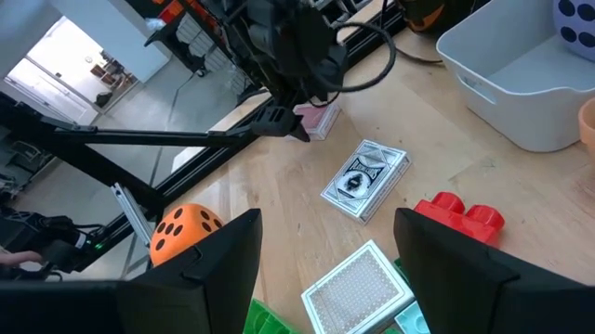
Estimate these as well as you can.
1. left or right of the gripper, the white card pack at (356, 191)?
right
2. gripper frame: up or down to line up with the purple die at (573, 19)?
up
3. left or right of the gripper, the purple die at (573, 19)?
right
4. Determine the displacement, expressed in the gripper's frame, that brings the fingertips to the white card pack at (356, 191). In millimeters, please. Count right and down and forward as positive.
53, 85, 206
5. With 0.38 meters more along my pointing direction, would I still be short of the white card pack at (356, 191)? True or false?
false
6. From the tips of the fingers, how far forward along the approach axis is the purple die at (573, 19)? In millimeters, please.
201
